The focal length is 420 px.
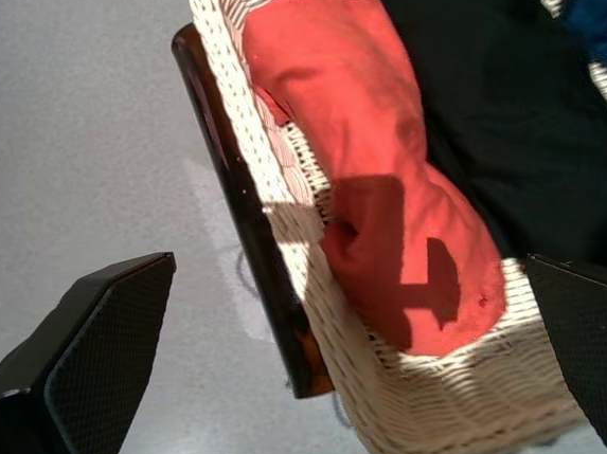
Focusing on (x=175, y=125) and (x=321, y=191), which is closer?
(x=321, y=191)

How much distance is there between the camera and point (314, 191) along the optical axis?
0.283 meters

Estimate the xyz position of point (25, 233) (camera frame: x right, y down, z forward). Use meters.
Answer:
(-0.463, 0.011, 0.686)

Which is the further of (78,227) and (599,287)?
(78,227)

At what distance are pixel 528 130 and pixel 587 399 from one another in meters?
0.199

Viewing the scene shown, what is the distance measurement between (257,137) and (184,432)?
0.554 metres

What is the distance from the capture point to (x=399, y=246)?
0.213 meters

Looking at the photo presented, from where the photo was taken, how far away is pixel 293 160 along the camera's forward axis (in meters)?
0.277

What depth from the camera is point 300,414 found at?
609 mm

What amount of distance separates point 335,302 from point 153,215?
504mm

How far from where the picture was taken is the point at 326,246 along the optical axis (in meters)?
0.241

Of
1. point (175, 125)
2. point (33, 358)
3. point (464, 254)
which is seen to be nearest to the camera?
point (33, 358)

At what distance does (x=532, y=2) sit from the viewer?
0.251m

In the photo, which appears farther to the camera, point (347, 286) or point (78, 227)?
point (78, 227)

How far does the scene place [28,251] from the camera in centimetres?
68.3

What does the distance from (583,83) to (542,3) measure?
59 millimetres

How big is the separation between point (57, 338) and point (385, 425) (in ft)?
0.655

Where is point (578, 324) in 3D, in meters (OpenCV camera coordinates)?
(0.056, 0.020, 0.083)

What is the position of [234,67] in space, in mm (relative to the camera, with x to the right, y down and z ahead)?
(-40, -93, 240)

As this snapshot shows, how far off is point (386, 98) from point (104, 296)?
0.594 feet

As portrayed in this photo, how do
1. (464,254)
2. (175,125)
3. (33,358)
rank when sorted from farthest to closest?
(175,125) → (464,254) → (33,358)

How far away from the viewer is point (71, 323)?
2.91 inches

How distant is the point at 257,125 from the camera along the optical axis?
233 mm
